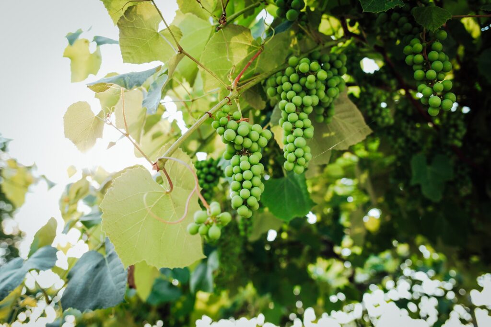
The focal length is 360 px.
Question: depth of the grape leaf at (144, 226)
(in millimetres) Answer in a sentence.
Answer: From the viewpoint of this photo, the grape leaf at (144, 226) is 468 millimeters away.

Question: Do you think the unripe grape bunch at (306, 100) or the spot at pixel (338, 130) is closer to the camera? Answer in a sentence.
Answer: Looking at the unripe grape bunch at (306, 100) and the spot at pixel (338, 130), what sits nearer the lens is the unripe grape bunch at (306, 100).

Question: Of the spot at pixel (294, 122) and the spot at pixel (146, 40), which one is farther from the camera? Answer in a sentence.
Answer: In this photo, of the spot at pixel (146, 40) and the spot at pixel (294, 122), the more distant one is the spot at pixel (146, 40).

